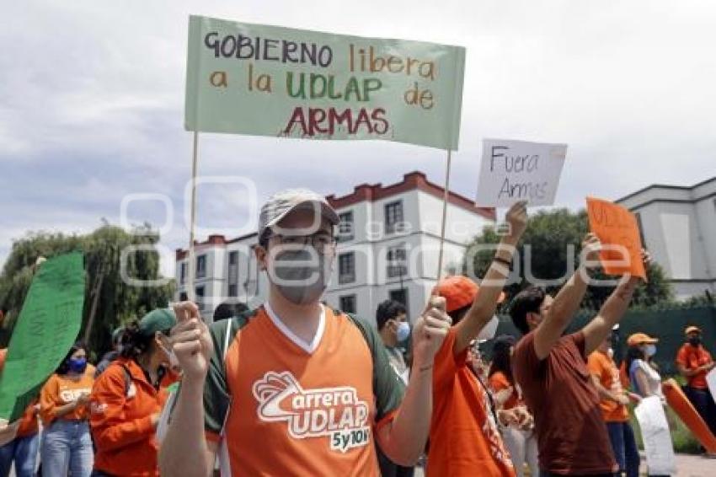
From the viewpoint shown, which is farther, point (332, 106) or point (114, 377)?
point (114, 377)

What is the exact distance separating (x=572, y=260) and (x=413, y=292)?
39.0ft

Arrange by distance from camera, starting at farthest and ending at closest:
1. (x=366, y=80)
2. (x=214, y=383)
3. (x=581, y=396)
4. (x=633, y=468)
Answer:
(x=633, y=468), (x=581, y=396), (x=366, y=80), (x=214, y=383)

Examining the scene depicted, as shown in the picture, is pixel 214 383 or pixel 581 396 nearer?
pixel 214 383

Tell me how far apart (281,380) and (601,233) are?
269cm

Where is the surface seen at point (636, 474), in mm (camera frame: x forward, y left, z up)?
(6152, -2826, -2398)

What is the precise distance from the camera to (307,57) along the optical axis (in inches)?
113

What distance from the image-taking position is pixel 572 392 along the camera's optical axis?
3.42 metres

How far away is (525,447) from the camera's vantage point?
5.68 metres

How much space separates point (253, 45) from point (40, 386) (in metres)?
1.67

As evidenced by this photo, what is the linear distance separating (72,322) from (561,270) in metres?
29.1

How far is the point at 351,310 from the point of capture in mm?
39906

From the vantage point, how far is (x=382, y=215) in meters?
39.1

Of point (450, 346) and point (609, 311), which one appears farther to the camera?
point (609, 311)

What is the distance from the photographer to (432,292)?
94.0 inches

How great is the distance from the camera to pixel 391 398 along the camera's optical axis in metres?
2.07

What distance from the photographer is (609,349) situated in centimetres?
685

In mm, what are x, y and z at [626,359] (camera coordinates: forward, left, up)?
(8977, -3973, -1790)

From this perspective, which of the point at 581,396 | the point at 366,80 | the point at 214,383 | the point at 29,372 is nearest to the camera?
the point at 214,383

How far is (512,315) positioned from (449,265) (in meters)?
33.5

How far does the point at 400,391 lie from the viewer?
2.11 meters

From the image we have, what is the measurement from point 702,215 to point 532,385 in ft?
135

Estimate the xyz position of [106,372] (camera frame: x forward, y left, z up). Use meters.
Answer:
(3.68, 1.53, -0.81)
